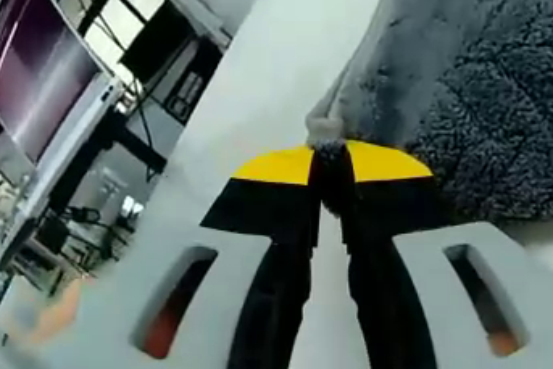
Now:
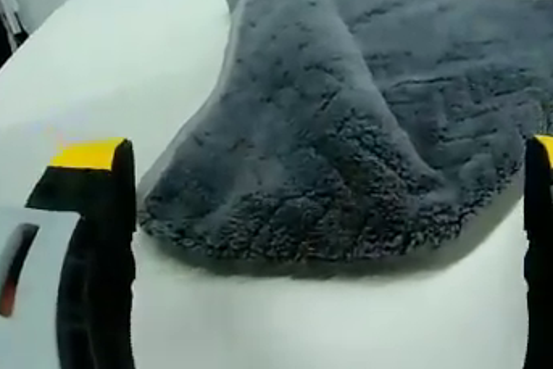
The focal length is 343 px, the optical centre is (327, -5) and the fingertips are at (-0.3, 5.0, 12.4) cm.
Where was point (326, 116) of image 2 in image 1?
[506, 19]
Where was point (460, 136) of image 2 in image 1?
out of view
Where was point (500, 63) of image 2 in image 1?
out of view
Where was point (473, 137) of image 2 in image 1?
out of view
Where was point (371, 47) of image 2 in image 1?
out of view
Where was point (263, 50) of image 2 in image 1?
out of view
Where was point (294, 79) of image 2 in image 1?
out of view
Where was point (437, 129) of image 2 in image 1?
out of view
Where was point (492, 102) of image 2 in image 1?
out of view
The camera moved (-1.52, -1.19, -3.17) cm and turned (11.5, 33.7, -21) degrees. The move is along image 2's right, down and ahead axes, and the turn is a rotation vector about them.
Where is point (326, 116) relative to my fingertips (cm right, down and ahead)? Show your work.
Same point in image 1: (506, 19)
Lens distortion: too large to triangulate
Estimated depth ≈ 14.0 cm
Right of the camera ≈ -0.1 cm
Down from the camera ≈ 5.2 cm
From the fingertips = (right, down, depth) - fingertips = (-0.1, 5.2, 14.0) - (-0.3, 5.0, 12.4) = (0.2, 0.2, 1.6) cm
Between the fingers? no
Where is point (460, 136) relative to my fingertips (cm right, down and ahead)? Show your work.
Same point in image 1: out of view, so can't triangulate
Estimated depth ≈ 13.6 cm
Right of the camera ≈ 5.9 cm
Down from the camera ≈ 6.3 cm
From the fingertips = (right, down, depth) - fingertips = (5.9, 6.3, 13.6) - (-0.3, 5.0, 12.4) = (6.2, 1.3, 1.2) cm
Between the fingers? no
